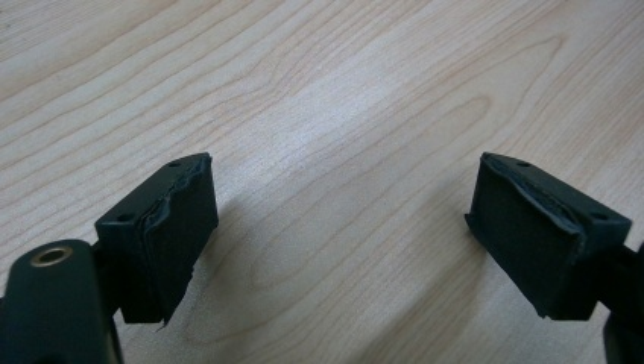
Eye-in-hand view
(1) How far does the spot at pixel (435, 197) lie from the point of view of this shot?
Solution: ~106 mm.
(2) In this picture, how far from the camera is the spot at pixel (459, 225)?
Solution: ~103 mm.
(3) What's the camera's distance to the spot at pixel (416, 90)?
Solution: ~123 mm.
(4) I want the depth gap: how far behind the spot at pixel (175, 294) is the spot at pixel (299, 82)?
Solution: ~55 mm.
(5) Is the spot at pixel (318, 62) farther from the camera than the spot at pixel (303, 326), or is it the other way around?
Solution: The spot at pixel (318, 62).
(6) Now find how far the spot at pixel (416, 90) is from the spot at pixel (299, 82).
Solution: ~44 mm.
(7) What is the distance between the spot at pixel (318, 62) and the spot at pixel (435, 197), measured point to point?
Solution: ~68 mm.
